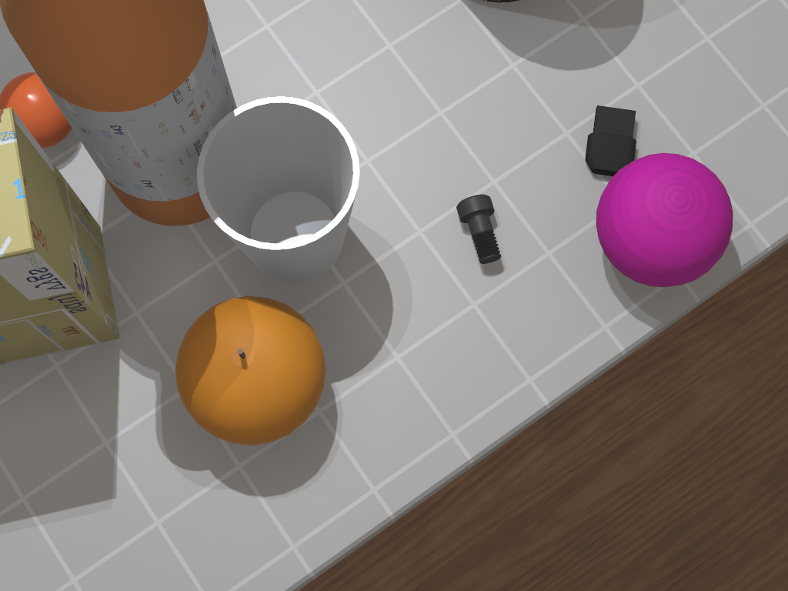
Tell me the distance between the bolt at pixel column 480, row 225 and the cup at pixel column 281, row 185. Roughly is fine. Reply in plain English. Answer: Around 11 cm.
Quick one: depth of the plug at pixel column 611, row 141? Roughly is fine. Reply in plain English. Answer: It's about 65 cm away.
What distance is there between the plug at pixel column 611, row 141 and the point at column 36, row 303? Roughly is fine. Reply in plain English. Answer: Just about 30 cm.
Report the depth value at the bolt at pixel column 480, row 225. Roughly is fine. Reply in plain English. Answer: It's 63 cm away.
